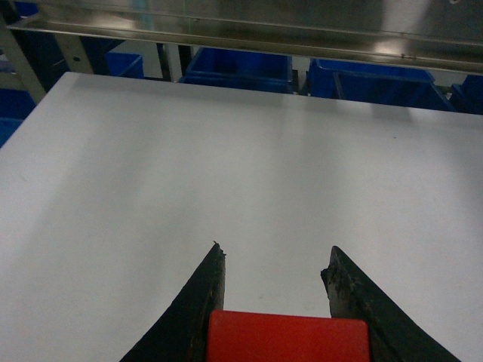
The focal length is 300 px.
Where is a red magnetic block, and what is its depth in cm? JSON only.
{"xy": [287, 338], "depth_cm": 6.4}
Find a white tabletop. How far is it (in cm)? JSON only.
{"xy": [226, 166], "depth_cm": 35.9}
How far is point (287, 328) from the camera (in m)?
0.065
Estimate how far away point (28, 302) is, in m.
0.256
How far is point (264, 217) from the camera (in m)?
0.319
